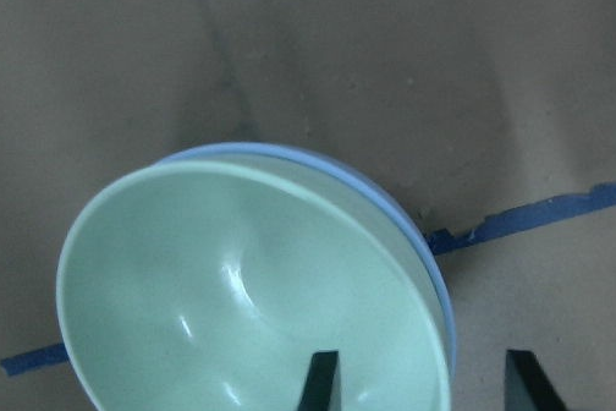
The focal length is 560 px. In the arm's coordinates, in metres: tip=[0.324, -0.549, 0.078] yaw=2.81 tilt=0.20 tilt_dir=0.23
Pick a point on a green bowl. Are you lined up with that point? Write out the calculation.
Green bowl: at (213, 270)
Spot straight below the gripper: (427, 366)
Error right in the image ≈ -0.092 m
Error up in the image ≈ 0.007 m
Image right, in the arm's axes = (cos(yaw), sin(yaw)) = (cos(2.81), sin(2.81)) = (-0.946, 0.326)
Image up, in the arm's axes = (-sin(yaw), cos(yaw)) = (-0.326, -0.946)
Move = error right · image right + error up · image up = -0.092 · (-0.946, 0.326) + 0.007 · (-0.326, -0.946) = (0.085, -0.037) m
Target = tip + move = (0.324, -0.549) + (0.085, -0.037) = (0.409, -0.586) m
Length of the move = √(0.085² + (-0.037)²) = 0.093 m
Lined up (within 0.02 m)? 0.093 ≥ 0.02, so no
